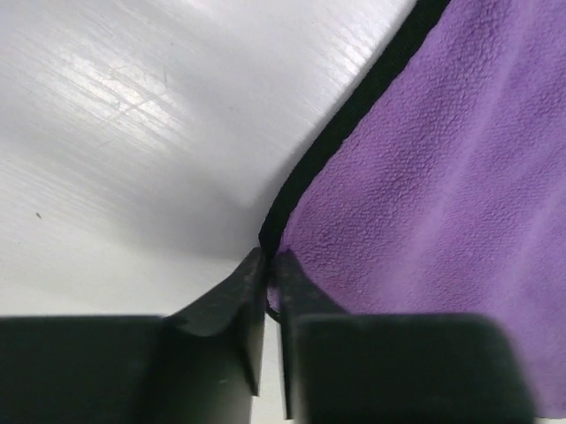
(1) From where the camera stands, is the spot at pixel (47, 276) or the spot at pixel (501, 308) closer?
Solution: The spot at pixel (47, 276).
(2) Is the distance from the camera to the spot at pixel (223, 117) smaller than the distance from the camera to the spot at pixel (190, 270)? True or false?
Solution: True.
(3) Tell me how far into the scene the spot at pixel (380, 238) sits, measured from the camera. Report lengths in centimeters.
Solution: 14.9cm.
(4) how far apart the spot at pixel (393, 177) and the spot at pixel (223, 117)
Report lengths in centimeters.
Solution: 6.8cm.
